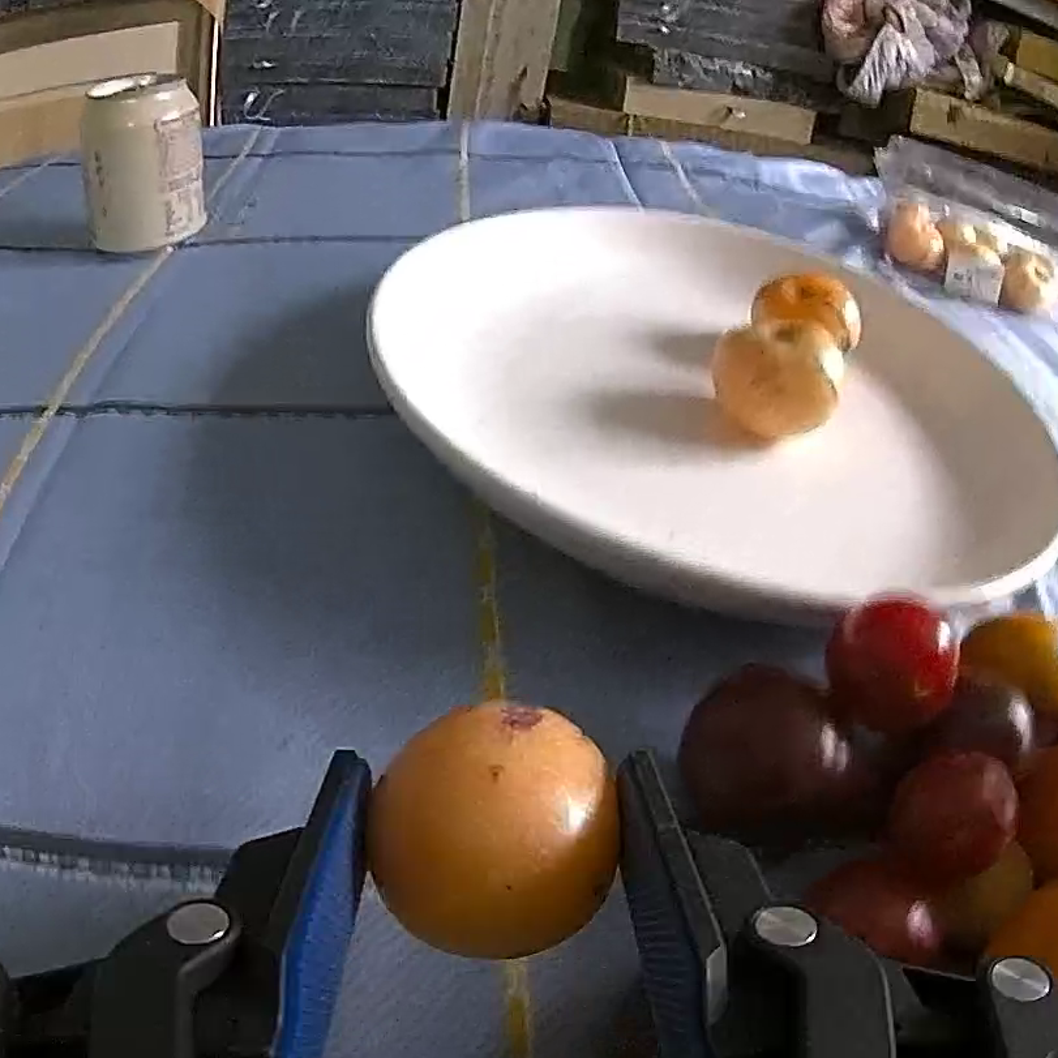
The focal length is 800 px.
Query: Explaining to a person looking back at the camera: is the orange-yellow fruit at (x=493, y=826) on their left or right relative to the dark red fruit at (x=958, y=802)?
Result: Right.
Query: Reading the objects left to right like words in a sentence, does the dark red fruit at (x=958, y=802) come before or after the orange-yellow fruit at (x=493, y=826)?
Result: After.
